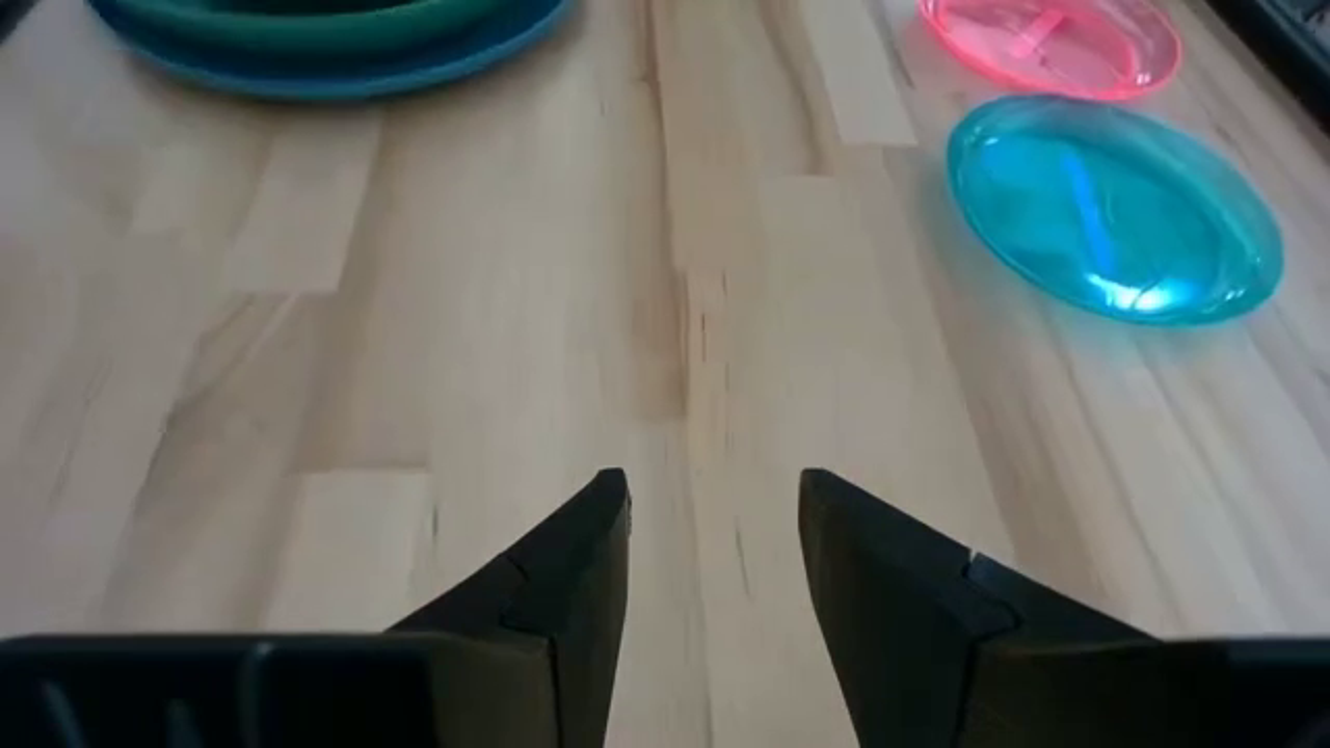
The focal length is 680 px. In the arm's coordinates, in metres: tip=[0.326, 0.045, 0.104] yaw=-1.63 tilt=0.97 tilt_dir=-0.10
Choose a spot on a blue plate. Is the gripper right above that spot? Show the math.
Blue plate: at (1106, 204)
Where the gripper would land: (668, 660)
Gap right in the picture ≈ 0.221 m
Gap up in the picture ≈ 0.219 m
Picture right, in the arm's axes = (cos(yaw), sin(yaw)) = (cos(-1.63), sin(-1.63)) = (-0.059, -0.998)
Picture up, in the arm's axes = (-sin(yaw), cos(yaw)) = (0.998, -0.059)
Move = gap right × picture right + gap up × picture up = 0.221 × (-0.059, -0.998) + 0.219 × (0.998, -0.059) = (0.206, -0.233) m
New position = tip + move = (0.326, 0.045) + (0.206, -0.233) = (0.532, -0.188) m
Length of the move = √(0.206² + (-0.233)²) = 0.311 m
Lined up (within 0.02 m)? 0.311 ≥ 0.02, so no
